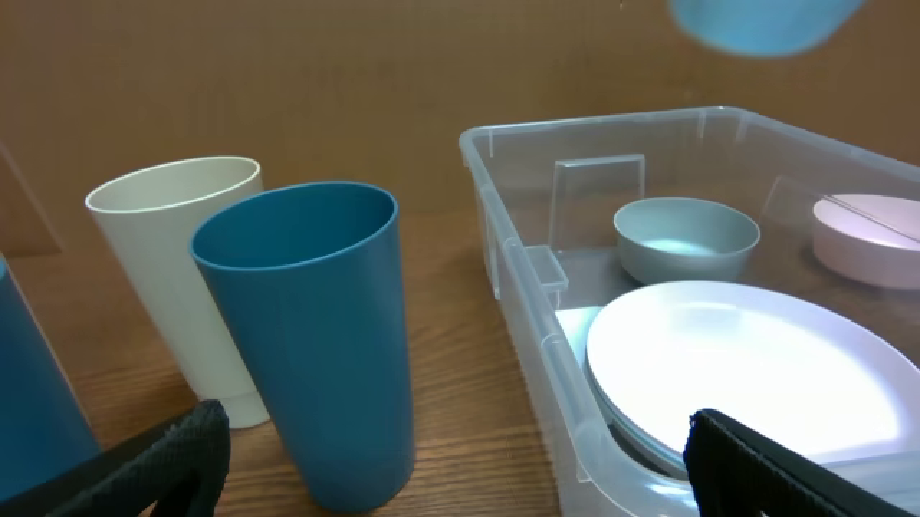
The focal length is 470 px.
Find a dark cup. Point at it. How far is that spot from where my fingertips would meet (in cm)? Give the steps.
Where the fingertips would meet: at (457, 425), depth ≈ 9.5 cm
Dark cup: at (285, 289), depth ≈ 17.3 cm
Ahead = object depth - fingertip depth = 17.3 - 9.5 = 7.8 cm
Right of the fingertips ≈ -6.5 cm
Down from the fingertips ≈ -2.3 cm
Distance = sqrt(ahead^2 + right^2 + down^2) = sqrt(7.8^2 + (-6.5)^2 + (-2.3)^2) = 10.4 cm
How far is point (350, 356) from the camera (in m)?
0.20
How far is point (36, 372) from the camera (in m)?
0.19
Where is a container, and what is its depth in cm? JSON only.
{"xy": [561, 171], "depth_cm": 45.9}
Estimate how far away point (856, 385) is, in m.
0.28
